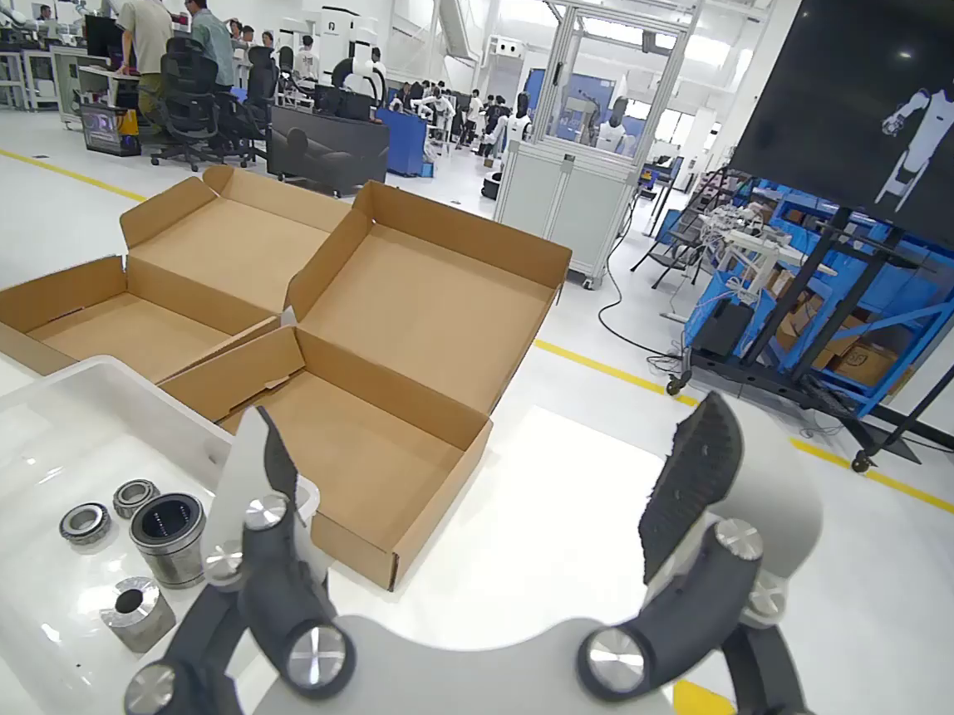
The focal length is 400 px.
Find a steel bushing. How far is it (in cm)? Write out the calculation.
Position in the image: (167, 526)
Endpoints: (167, 494), (167, 585)
Span in pixels = 585 - 494 = 91 px
True span ≈ 7.5 cm
Depth = focal length · true span / span in pixels = 400 · 7.5 / 91 = 33.0 cm
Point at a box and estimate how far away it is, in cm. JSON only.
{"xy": [233, 230], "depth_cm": 66.0}
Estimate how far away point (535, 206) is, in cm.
288.3
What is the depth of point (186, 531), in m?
0.299
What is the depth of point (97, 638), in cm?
28.0
